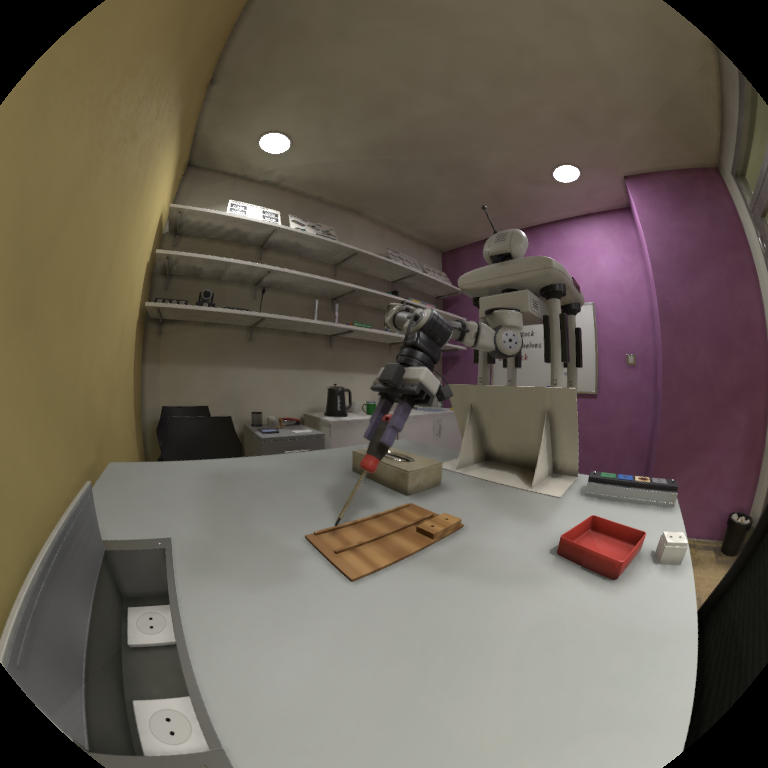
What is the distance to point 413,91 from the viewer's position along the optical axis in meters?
1.005

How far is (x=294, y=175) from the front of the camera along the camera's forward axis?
5.934ft

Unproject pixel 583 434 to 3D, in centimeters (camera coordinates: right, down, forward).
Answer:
(173.7, 44.0, 204.4)

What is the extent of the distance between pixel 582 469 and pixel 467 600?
2.452 m

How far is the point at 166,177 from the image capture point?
925 millimetres

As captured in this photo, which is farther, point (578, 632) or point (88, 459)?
point (88, 459)

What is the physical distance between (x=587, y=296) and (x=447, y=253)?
180.3 centimetres

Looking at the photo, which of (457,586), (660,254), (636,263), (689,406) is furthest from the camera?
(636,263)

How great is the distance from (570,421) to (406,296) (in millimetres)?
2517

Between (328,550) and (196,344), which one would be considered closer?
(328,550)

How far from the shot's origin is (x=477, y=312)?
2934 millimetres

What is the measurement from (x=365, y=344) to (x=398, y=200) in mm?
1388

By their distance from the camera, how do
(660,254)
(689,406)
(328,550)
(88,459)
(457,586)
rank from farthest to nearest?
(660,254) > (689,406) > (88,459) > (328,550) > (457,586)

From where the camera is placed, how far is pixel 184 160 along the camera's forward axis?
3.948 feet

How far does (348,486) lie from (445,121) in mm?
2043

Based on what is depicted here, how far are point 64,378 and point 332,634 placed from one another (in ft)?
2.347

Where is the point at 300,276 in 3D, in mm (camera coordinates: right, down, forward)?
(-568, -732, 1797)

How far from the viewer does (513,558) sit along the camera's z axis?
35.2cm

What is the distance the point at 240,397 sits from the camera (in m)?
1.879

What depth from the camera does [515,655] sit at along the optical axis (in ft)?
0.552

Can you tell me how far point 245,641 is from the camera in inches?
7.08

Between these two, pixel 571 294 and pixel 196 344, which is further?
pixel 196 344

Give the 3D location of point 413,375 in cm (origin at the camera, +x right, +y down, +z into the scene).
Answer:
(4.6, -1.3, 44.9)
